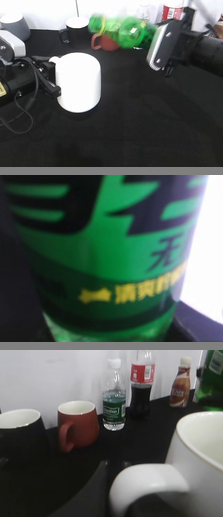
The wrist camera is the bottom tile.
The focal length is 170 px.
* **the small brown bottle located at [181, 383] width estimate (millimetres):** 47
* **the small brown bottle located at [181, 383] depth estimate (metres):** 0.51
